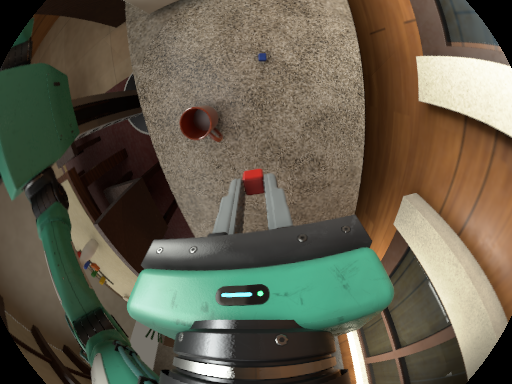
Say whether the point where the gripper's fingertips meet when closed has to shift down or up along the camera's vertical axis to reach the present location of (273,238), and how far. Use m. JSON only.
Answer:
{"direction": "down", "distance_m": 0.027}

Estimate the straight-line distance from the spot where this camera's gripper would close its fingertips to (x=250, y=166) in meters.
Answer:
0.353

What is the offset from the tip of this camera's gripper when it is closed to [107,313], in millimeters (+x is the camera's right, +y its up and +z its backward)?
(-273, -231, -7)

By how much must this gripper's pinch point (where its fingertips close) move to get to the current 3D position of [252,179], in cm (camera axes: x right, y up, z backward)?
(-0.2, 0.5, 0.8)

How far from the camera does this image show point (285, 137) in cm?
46.3

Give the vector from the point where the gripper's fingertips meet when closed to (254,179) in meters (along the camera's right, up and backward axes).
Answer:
(0.000, 0.005, 0.008)

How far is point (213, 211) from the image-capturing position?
60.0 cm

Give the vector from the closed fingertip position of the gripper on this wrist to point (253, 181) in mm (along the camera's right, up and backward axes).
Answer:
(-1, 3, 7)

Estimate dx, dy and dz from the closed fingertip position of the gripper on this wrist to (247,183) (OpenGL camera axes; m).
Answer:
(-0.006, 0.001, 0.006)

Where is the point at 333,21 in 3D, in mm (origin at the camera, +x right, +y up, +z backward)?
(214, 471, -268)

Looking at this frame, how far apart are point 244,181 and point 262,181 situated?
0.017 metres

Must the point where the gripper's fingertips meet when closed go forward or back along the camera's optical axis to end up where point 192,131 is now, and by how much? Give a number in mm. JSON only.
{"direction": "forward", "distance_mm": 238}

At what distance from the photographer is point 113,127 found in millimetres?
1223

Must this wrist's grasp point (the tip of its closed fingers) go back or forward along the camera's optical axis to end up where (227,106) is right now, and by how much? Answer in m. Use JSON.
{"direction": "forward", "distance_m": 0.251}

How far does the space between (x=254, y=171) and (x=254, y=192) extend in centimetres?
2.1

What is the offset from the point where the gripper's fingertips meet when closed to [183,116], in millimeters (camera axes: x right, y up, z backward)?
(-168, 170, -184)

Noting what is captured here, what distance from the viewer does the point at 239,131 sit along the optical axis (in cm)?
45.4

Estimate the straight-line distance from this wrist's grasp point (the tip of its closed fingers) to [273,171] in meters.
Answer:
0.364

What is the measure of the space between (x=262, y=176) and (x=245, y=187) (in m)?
0.019

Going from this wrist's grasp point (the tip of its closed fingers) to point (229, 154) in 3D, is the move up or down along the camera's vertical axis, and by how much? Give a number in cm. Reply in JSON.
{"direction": "up", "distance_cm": 10.3}
